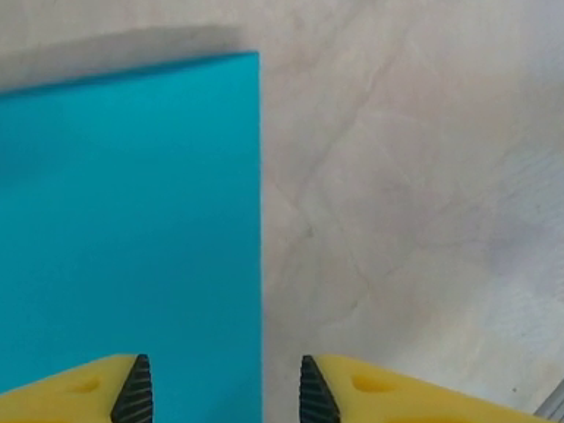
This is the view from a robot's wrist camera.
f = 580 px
I'd like the distance from the camera to pixel <561, 422>. Answer in a sentence. -> Looking through the camera, pixel <561, 422> is about 62.1 centimeters away.
I'd like the distance from the camera to pixel <402, 278>. Answer in a sentence. -> Looking through the camera, pixel <402, 278> is about 26.9 centimeters away.
I'd like the distance from the camera to pixel <339, 103>. Answer in a sentence. -> Looking through the camera, pixel <339, 103> is about 19.4 centimeters away.
I'd like the distance from the camera to pixel <315, 246>. Answer in a sentence. -> Looking through the camera, pixel <315, 246> is about 21.1 centimeters away.
I'd like the distance from the camera to pixel <374, 132>. Answer in a sentence. -> Looking through the camera, pixel <374, 132> is about 21.5 centimeters away.
